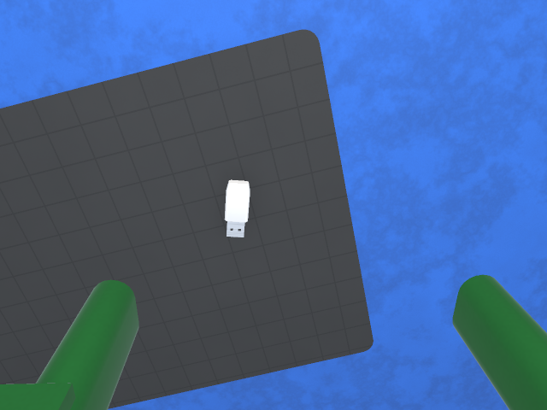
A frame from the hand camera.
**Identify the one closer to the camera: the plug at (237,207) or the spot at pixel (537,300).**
The plug at (237,207)

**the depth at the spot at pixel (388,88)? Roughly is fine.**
26 cm

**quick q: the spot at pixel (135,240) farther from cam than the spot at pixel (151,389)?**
No

